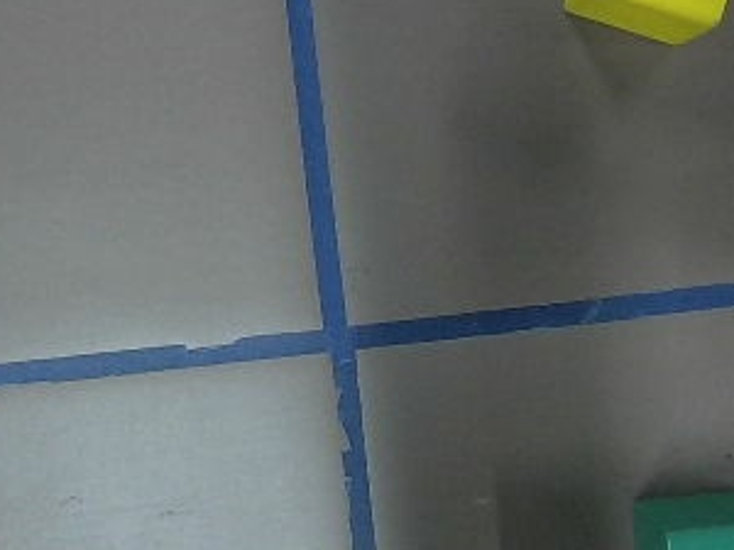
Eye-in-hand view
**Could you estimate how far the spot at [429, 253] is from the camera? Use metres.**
Roughly 0.462 metres from the viewpoint.

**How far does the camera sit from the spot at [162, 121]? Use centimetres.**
Approximately 45.8 centimetres.

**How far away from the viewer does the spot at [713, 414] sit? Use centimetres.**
Somewhere near 46.7 centimetres.

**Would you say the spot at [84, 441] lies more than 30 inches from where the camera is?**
nope

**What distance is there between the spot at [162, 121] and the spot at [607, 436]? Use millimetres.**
I'd say 222 millimetres.

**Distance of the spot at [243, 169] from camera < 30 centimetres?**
nope

